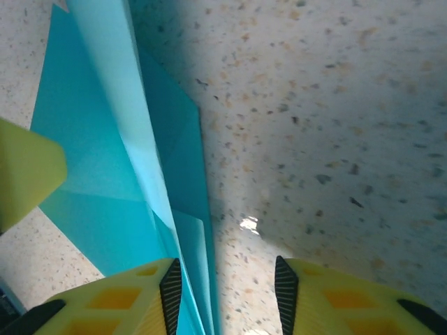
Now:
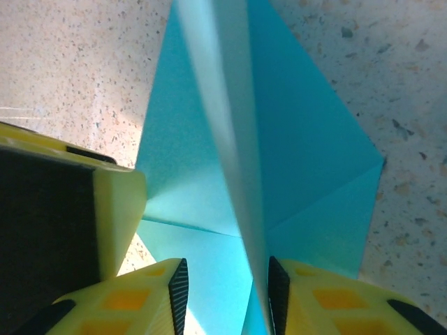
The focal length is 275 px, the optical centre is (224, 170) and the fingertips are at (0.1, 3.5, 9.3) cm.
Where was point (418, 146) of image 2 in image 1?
[212, 92]
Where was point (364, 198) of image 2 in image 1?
[196, 140]
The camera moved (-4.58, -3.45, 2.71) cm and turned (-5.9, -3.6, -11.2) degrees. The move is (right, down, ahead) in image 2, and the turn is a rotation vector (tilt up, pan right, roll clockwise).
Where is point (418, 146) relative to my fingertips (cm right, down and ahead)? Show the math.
In image 1: (212, 92)
Lens distortion: small
Corrected for the turn = (212, 92) rotated by (5.9, 3.6, 11.2) degrees = (248, 61)
Disparity in x = 248 - 418 = -170 px
Pixels from centre = 248 - 224 = 24 px
Depth = (focal length × move right - pixels from centre × move ahead) / disparity = (275 × (-4.58) - 24 × 2.71) / (-170) = (-1259.5 - 65.04) / (-170) = -1324.54 / (-170) = 7.8 cm
Right of the camera = (x - centre x) × depth / focal length = (418 - 224) × 7.8 / 275 = 5.5 cm
Down from the camera = (y - centre y) × depth / focal length = (146 - 170) × 7.8 / 275 = -0.7 cm
Offset = (right, down, depth) - fingertips = (5.5, -0.7, 7.8) - (0.1, 3.5, 9.3) = (5.4, -4.2, -1.5) cm
Between the fingers? no
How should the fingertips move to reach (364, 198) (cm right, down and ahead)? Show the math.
In image 1: (196, 140)
Lens distortion: small
Corrected for the turn = (196, 140) rotated by (5.9, 3.6, 11.2) degrees = (222, 108)
Disparity in x = 222 - 364 = -142 px
Pixels from centre = 222 - 224 = -2 px
Depth = (focal length × move right - pixels from centre × move ahead) / disparity = (275 × (-4.58) - (-2) × 2.71) / (-142) = (-1259.5 - (-5.42)) / (-142) = -1254.08 / (-142) = 8.8 cm
Right of the camera = (x - centre x) × depth / focal length = (364 - 224) × 8.8 / 275 = 4.5 cm
Down from the camera = (y - centre y) × depth / focal length = (198 - 170) × 8.8 / 275 = 0.9 cm
Offset = (right, down, depth) - fingertips = (4.5, 0.9, 8.8) - (0.1, 3.5, 9.3) = (4.4, -2.6, -0.5) cm
Between the fingers? no
